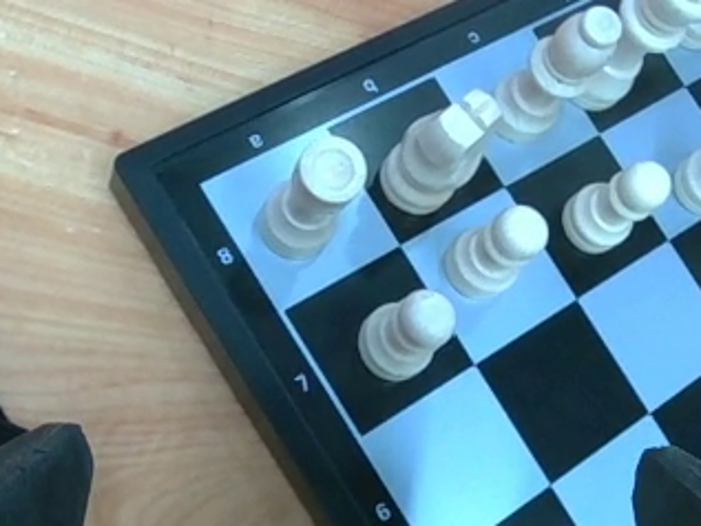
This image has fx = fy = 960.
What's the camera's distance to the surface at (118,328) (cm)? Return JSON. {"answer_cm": 20.8}
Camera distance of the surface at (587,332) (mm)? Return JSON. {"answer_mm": 220}
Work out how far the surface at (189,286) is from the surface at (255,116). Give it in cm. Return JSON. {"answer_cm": 4.2}
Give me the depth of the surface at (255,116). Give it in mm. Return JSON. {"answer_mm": 215}
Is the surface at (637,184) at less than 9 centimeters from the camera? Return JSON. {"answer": false}
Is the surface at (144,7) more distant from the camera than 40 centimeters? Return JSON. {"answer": false}
